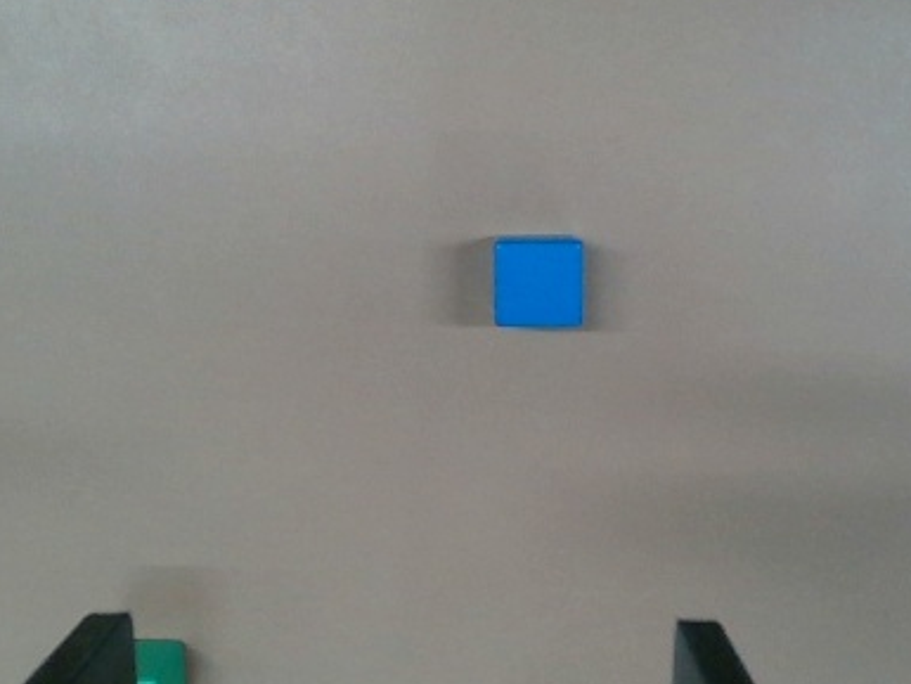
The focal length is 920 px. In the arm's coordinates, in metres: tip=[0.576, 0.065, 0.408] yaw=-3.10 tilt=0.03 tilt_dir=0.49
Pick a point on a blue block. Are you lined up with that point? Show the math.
Blue block: pixel (540, 270)
Spot straight below the gripper: (467, 320)
Offset right in the image ≈ 0.043 m
Offset up in the image ≈ 0.035 m
Image right, in the arm's axes = (cos(yaw), sin(yaw)) = (cos(-3.10), sin(-3.10)) = (-0.999, -0.042)
Image up, in the arm's axes = (-sin(yaw), cos(yaw)) = (0.042, -0.999)
Move = offset right * image right + offset up * image up = 0.043 * (-0.999, -0.042) + 0.035 * (0.042, -0.999) = (-0.041, -0.037) m
Target = tip + move = (0.576, 0.065) + (-0.041, -0.037) = (0.535, 0.028) m
Distance to move = sqrt((-0.041)^2 + (-0.037)^2) = 0.055 m
Lined up (within 0.02 m)? 0.055 >= 0.02, so no
